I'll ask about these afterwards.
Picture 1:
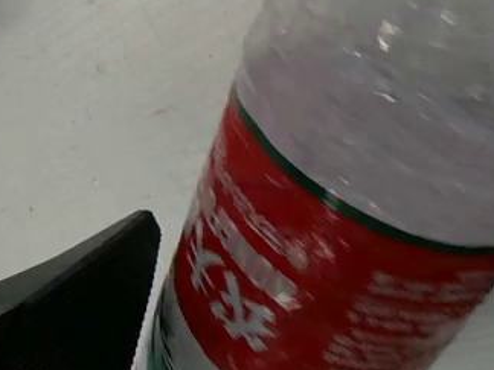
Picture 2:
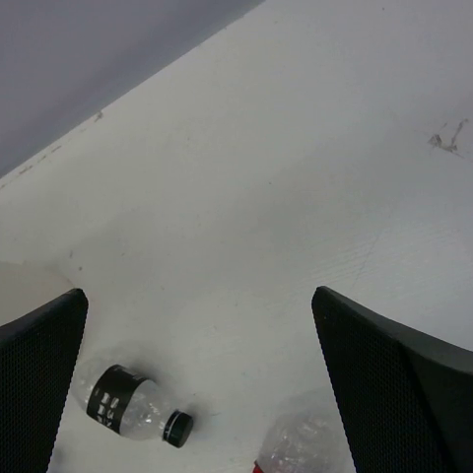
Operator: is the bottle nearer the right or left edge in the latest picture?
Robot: left
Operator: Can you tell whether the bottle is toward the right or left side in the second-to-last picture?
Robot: right
